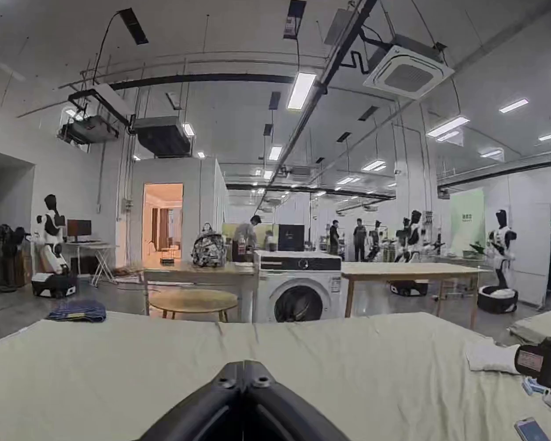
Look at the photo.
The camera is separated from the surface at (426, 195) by 6.57 metres.
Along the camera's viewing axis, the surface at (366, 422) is 0.42 metres out.
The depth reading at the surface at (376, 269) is 2.00 metres.
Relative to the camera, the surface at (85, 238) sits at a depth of 4.83 metres.
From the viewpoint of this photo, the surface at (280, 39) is 4.79 metres away.
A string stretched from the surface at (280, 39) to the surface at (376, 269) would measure 5.30 metres.
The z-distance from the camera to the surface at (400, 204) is 6.98 metres.
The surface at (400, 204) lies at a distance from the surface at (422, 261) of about 3.15 metres.
